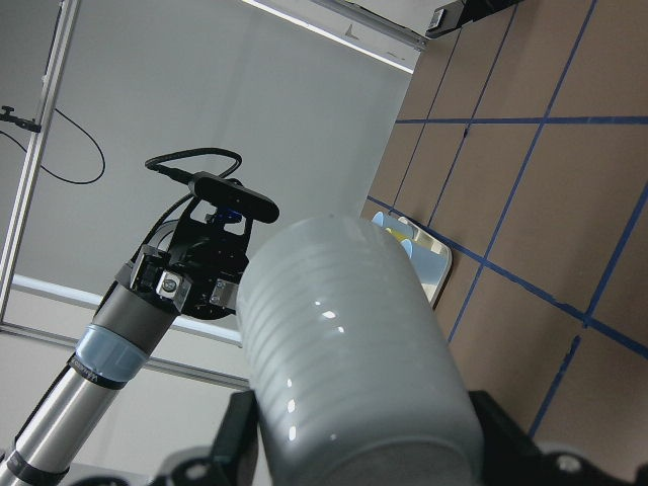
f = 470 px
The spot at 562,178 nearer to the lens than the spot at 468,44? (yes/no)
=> yes
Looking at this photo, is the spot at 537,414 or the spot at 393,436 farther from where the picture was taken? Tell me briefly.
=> Farther: the spot at 537,414
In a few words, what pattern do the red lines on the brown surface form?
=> The lines are blue, forming a grid.
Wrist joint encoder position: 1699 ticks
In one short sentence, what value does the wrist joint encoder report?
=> The wrist joint encoder reports 1699 ticks.
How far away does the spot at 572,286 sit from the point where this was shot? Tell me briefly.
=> Approximately 22.6 in.
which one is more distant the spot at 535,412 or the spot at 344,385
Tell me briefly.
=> I think the spot at 535,412.
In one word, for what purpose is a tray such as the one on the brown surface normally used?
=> Carrying
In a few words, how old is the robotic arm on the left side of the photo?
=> Its age cannot be determined.
